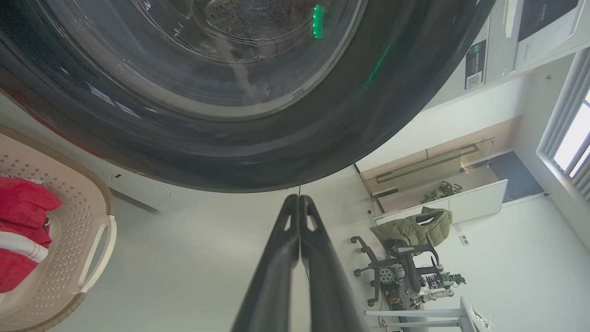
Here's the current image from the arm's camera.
- the spot at x=60, y=229 distance from viewpoint: 12.6 inches.
